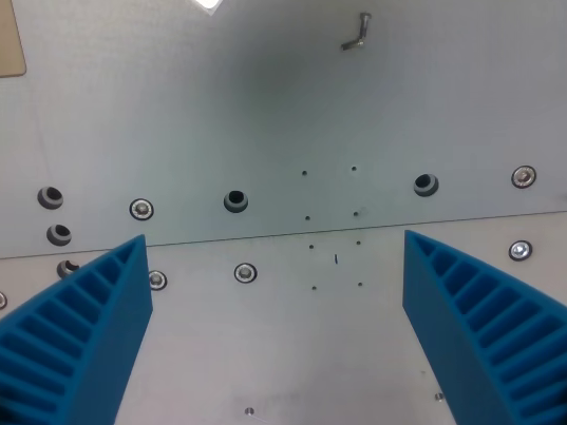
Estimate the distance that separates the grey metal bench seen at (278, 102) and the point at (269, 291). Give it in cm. 12.4 cm
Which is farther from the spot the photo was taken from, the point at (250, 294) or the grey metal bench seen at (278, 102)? The point at (250, 294)
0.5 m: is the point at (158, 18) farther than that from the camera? No
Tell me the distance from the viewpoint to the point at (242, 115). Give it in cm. 35.6 cm
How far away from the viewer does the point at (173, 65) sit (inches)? 13.5 in
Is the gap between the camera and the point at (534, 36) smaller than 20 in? Yes
